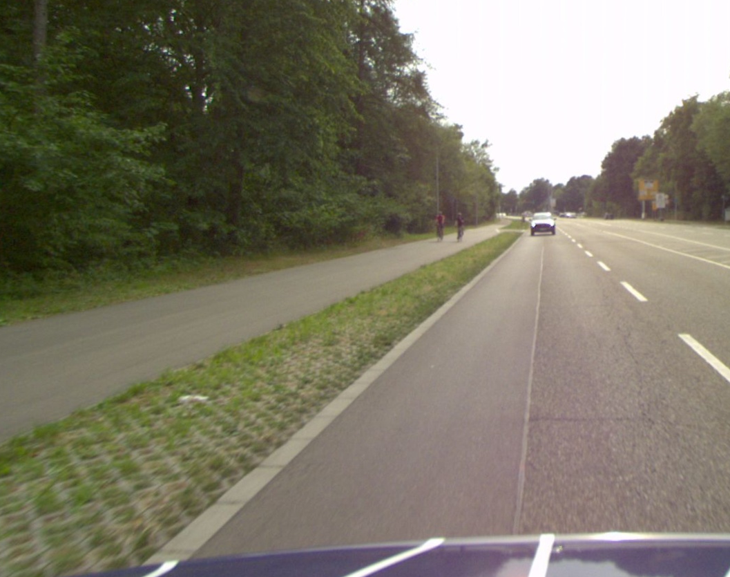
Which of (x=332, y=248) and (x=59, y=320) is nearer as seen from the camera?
(x=59, y=320)

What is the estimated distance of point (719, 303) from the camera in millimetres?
9498

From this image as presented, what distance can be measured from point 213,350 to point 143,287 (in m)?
7.38

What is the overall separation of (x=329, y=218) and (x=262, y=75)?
6.71m

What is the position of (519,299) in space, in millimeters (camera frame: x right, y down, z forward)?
(3071, 243, 12181)

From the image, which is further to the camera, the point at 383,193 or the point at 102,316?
the point at 383,193

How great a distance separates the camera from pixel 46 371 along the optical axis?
8.23 meters

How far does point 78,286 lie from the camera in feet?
49.6

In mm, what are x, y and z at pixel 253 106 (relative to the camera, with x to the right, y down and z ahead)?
(-3108, -5594, 20467)

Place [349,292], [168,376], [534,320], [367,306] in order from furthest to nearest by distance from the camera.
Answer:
[349,292]
[367,306]
[534,320]
[168,376]

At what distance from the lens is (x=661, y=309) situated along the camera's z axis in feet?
30.8

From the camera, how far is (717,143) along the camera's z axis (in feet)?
166

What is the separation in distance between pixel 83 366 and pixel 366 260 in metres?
15.7

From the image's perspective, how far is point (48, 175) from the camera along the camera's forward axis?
1288 cm

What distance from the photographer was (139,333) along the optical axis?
1035cm

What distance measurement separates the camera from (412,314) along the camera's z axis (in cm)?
1089

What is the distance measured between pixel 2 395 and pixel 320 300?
6.39 meters

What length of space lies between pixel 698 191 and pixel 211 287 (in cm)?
6977

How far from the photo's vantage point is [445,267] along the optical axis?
19.5 m

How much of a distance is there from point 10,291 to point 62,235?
1437 mm

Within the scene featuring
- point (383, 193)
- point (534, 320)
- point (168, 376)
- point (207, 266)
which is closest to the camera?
point (168, 376)

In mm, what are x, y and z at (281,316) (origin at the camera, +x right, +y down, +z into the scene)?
(-1194, 430, 11311)

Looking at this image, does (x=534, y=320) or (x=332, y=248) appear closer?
(x=534, y=320)
